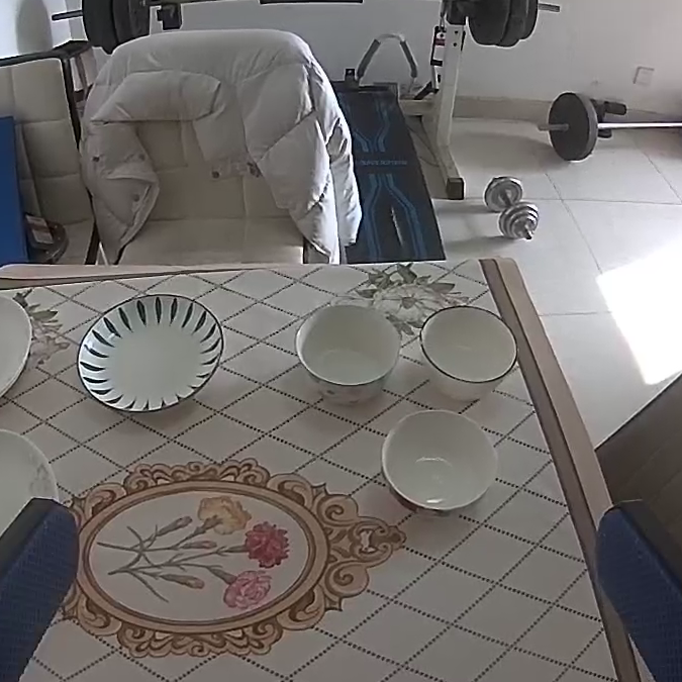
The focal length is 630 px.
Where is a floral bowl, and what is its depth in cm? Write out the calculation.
Position in the image: (348, 350)
Edge pixels: (313, 312), (383, 382)
Span in pixels = sqrt((383 - 313)^2 + (382 - 312)^2) = 99 px
Physical span ≈ 12.0 cm
Depth = focal length * physical span / span in pixels = 630 * 12.0 / 99 = 76.4 cm
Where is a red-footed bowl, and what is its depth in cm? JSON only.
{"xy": [439, 461], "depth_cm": 66.1}
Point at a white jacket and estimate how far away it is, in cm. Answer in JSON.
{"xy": [221, 125], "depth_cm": 122.3}
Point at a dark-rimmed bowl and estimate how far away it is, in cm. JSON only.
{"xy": [469, 353], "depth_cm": 76.2}
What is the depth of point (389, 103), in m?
2.208
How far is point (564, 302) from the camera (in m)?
1.826
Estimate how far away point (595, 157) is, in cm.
240.4
